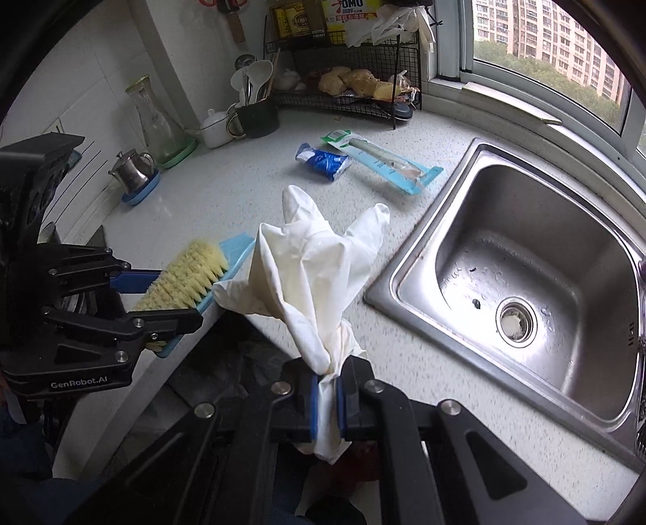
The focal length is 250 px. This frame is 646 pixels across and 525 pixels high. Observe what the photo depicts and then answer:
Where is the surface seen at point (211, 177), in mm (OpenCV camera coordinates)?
(-260, -215, 473)

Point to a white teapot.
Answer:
(213, 129)

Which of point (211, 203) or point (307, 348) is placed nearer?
point (307, 348)

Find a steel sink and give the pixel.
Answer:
(525, 274)

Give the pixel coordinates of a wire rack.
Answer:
(347, 85)

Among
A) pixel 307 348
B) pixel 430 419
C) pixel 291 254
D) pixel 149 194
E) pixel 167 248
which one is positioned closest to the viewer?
pixel 430 419

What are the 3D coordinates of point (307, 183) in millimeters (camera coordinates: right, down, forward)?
(-33, -153, 391)

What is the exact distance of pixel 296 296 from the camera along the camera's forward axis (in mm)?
104

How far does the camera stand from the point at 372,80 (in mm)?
398

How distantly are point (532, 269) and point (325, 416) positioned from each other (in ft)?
2.012

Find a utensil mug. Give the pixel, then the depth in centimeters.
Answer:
[256, 117], 46.7 centimeters

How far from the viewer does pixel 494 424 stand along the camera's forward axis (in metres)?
0.174

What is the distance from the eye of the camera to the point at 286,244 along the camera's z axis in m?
0.126

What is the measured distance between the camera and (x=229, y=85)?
452 millimetres

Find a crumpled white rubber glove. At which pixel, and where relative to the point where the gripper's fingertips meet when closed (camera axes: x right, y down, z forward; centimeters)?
(310, 274), offset (-0.9, -3.6, -1.6)

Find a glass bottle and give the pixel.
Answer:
(153, 121)

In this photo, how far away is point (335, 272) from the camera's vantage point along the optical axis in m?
0.119

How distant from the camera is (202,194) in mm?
449

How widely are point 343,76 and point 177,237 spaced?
50.5 cm

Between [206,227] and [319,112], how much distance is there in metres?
0.417

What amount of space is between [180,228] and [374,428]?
1.557 feet

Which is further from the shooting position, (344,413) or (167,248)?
(167,248)

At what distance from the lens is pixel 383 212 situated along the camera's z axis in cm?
16.5
